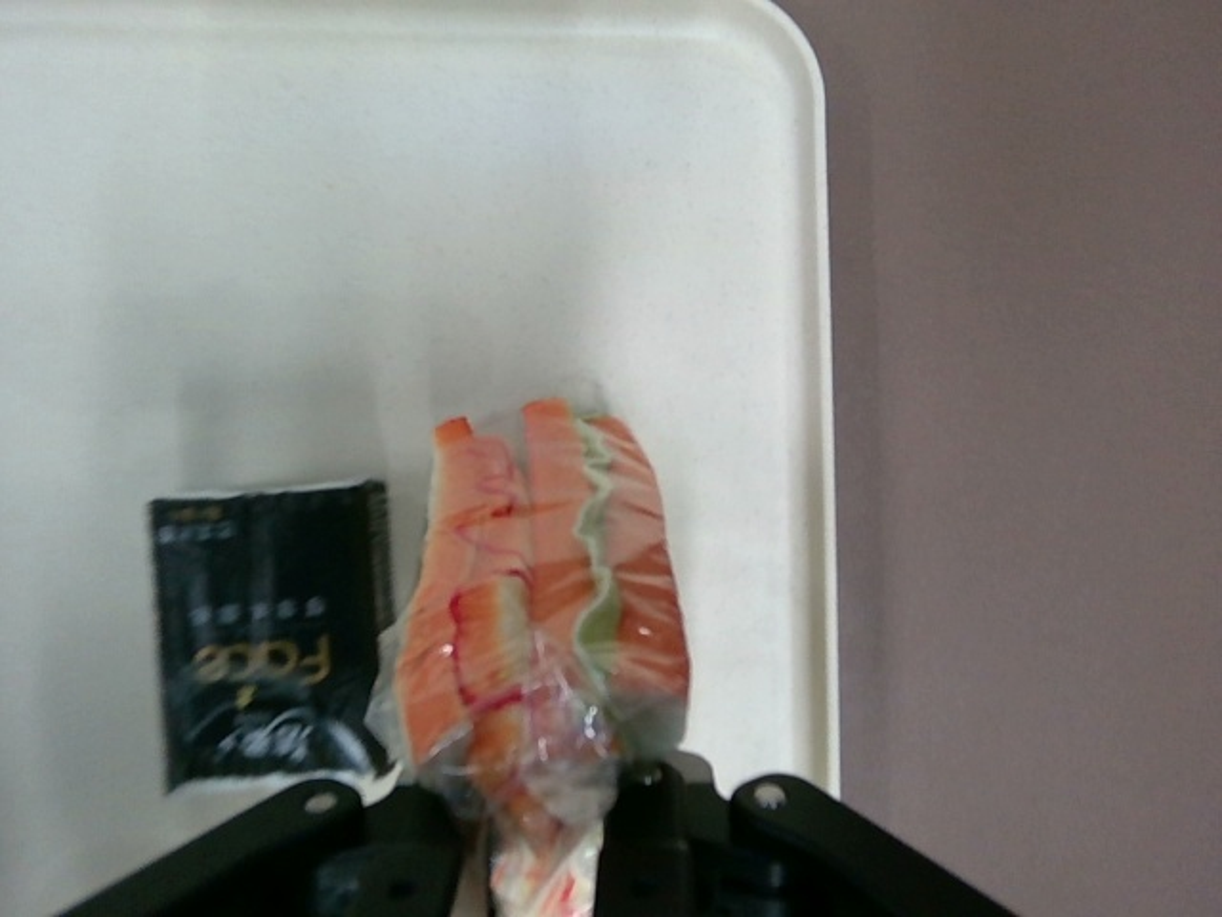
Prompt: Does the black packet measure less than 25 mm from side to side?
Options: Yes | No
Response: No

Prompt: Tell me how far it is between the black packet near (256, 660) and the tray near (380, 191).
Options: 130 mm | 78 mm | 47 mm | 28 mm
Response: 130 mm

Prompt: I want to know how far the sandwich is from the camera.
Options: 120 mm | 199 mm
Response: 120 mm

